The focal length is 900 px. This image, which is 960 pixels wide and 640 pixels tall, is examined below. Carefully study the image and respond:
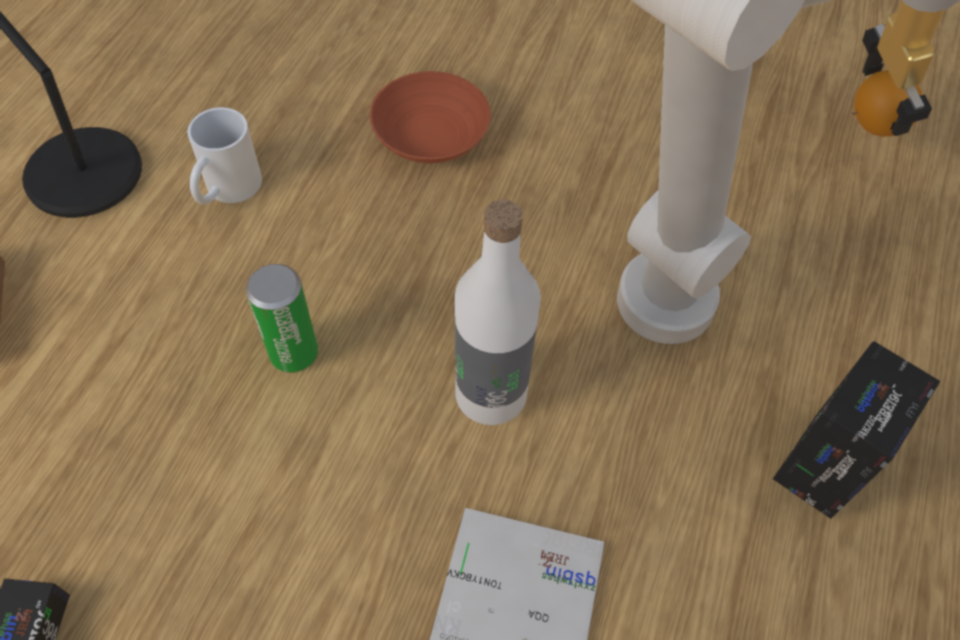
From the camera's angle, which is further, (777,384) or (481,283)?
(777,384)

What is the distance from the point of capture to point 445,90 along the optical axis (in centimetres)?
116.1

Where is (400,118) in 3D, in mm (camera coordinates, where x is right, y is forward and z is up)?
(-102, 1153, 258)

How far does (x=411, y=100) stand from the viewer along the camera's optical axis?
3.808 feet

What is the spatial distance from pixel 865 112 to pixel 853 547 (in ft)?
1.711

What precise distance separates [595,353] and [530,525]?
213 millimetres

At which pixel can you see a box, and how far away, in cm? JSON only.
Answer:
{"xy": [857, 430], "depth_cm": 77.5}

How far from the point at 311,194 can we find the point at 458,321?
1.231ft

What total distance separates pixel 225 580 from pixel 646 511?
41.0cm

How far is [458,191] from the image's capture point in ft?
3.614

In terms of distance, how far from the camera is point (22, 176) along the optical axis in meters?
1.082

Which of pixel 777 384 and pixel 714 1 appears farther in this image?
pixel 777 384

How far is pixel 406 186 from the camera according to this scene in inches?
43.46

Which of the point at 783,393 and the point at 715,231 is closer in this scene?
the point at 715,231

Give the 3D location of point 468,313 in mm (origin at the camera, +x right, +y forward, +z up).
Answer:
(-10, 780, 6)

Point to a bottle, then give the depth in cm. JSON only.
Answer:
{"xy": [496, 322], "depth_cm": 77.2}

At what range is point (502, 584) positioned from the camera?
83.8cm

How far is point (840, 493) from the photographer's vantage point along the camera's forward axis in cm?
84.8

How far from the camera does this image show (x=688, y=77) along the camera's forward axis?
2.085 feet
